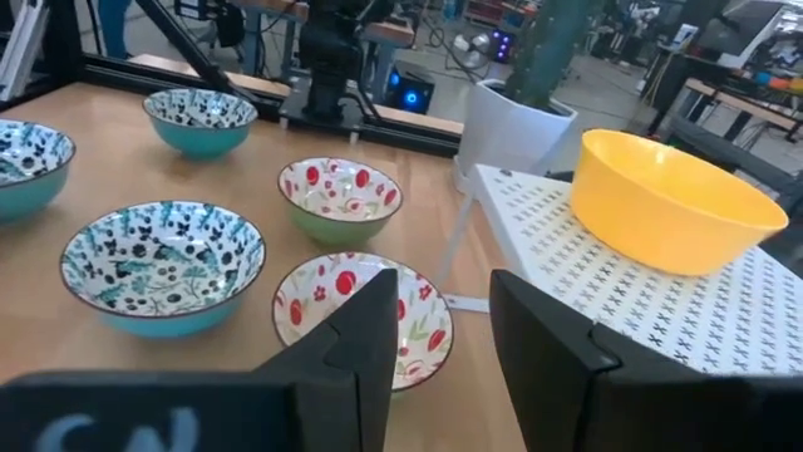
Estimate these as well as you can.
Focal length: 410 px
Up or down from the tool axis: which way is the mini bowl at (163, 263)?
down
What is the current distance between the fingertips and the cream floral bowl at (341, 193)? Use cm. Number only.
40.4
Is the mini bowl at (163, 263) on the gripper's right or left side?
left
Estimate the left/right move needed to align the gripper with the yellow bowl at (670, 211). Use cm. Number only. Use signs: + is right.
+13.9
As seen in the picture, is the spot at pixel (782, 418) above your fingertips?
no
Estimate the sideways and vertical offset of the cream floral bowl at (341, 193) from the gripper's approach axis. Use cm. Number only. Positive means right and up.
[-8.3, -7.9]
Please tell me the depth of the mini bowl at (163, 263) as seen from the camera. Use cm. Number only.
33.2
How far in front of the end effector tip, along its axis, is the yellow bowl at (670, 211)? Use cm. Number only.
11.8
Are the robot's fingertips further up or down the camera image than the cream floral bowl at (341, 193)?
down
